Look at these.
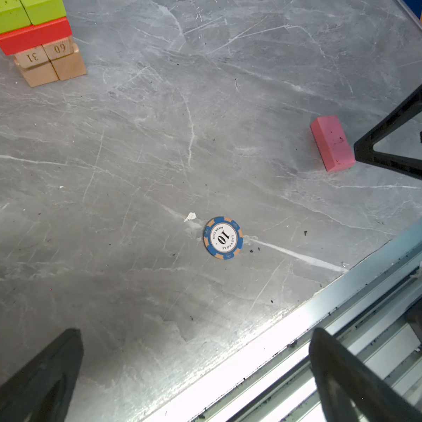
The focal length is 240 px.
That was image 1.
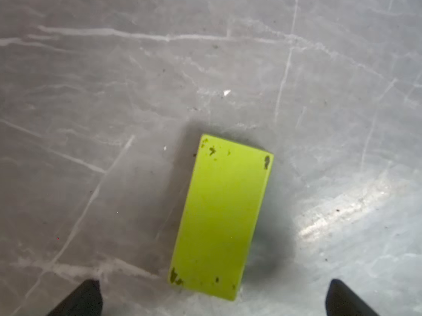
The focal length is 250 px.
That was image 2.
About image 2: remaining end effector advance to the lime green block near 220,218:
1.9 cm
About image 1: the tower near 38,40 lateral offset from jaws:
13.7 cm to the left
